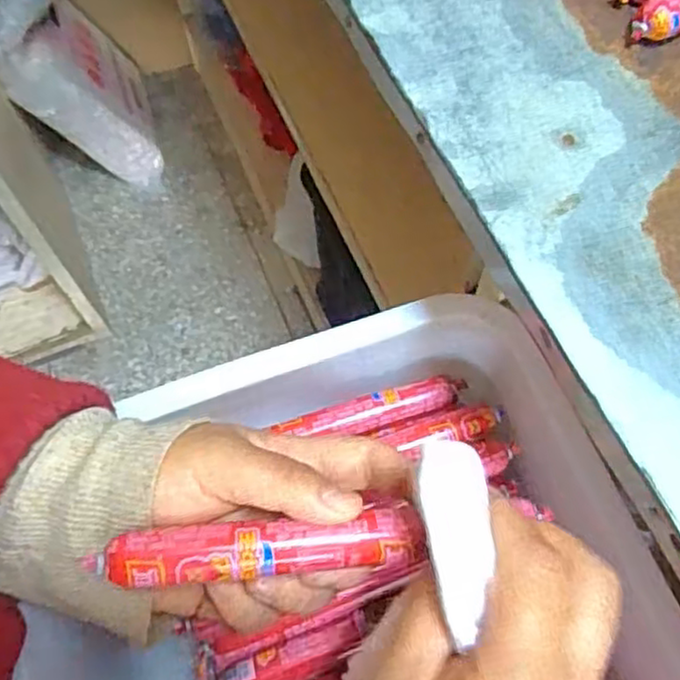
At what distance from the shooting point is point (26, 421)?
0.272 m

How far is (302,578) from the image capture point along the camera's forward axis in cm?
27.1

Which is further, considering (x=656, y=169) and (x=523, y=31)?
(x=523, y=31)

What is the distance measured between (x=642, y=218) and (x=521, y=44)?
0.320ft

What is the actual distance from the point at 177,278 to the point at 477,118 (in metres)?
0.969

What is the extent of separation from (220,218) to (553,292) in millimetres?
1076

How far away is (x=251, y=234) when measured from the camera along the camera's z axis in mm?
1234

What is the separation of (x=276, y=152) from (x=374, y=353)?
0.938 meters

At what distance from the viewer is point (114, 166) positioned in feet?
4.020

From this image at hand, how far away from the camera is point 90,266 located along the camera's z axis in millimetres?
1170

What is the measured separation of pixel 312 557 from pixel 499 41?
22.0cm

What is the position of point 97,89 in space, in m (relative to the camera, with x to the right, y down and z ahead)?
(-0.375, -0.392, 1.100)

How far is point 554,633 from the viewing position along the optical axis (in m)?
0.206

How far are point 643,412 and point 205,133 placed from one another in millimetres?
1212

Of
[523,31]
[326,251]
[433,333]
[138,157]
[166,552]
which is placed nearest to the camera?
[166,552]

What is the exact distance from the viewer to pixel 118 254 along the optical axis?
1.191 metres

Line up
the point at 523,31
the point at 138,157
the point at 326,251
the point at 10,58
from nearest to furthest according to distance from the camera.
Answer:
the point at 523,31, the point at 326,251, the point at 10,58, the point at 138,157

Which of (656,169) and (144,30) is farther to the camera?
(144,30)

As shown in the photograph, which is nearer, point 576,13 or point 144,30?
point 576,13

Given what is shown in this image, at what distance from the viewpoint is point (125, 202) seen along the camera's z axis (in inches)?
49.37

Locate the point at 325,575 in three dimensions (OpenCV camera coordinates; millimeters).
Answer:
(-5, 87, 271)

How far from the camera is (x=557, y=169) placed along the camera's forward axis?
0.256 m

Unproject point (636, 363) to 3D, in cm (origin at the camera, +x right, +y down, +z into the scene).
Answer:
(9.6, 0.8, 22.1)
